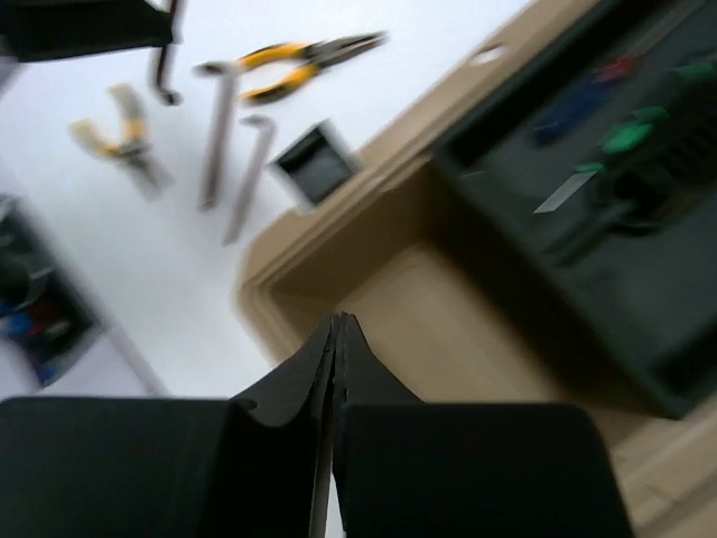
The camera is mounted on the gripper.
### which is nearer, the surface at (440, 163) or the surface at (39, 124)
The surface at (440, 163)

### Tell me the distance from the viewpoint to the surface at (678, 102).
10.8 inches

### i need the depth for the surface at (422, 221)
15.1 inches

